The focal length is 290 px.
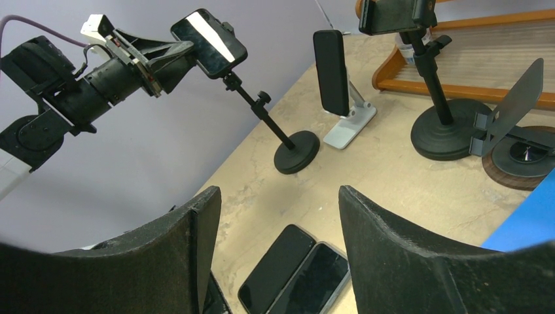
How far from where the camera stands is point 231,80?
0.47 m

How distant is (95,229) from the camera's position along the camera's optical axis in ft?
2.38

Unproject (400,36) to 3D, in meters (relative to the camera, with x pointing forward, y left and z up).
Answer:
(0.536, -0.223, 0.237)

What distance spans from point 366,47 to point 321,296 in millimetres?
617

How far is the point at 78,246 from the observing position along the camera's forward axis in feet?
2.34

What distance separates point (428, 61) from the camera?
13.55 inches

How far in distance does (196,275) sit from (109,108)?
422 mm

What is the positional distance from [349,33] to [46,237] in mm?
984

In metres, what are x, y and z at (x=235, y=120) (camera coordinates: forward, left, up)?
(0.831, 0.139, 0.120)

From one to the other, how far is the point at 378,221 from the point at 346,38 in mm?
851

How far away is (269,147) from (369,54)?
0.34 metres

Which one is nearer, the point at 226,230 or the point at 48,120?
the point at 48,120

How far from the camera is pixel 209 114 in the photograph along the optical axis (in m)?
0.79

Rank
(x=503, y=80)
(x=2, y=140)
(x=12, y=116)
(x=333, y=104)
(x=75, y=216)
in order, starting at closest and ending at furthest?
(x=2, y=140)
(x=503, y=80)
(x=333, y=104)
(x=12, y=116)
(x=75, y=216)

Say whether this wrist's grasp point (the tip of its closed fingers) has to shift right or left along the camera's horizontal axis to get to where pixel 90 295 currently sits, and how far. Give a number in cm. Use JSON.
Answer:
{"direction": "left", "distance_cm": 3.4}

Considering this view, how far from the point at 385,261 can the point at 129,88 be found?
1.512 feet

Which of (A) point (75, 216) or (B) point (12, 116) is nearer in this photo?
(B) point (12, 116)

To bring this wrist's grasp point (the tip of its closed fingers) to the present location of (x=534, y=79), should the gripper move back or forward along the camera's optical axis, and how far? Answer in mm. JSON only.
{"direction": "forward", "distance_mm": 121}

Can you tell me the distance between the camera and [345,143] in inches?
21.34

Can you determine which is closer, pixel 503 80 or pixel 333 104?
pixel 503 80

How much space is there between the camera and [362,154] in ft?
1.67

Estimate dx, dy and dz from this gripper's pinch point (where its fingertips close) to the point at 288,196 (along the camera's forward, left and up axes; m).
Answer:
(0.409, -0.014, -0.053)

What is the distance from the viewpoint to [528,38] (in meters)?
0.44

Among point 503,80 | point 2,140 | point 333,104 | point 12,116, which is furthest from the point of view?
point 12,116

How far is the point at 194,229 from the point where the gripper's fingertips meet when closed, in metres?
0.06

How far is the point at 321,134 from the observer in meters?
0.62

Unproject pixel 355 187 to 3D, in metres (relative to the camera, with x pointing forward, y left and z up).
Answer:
(0.473, -0.120, -0.042)
